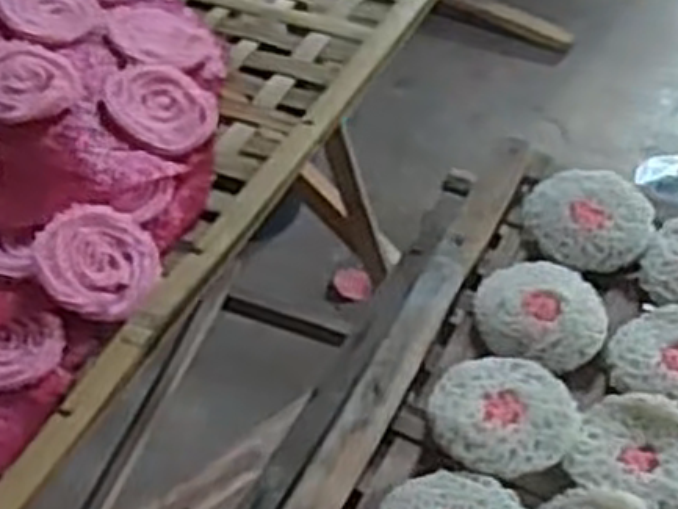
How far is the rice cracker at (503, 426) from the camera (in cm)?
63.0
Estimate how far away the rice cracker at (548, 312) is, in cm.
67.6
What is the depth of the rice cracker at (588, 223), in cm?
72.1
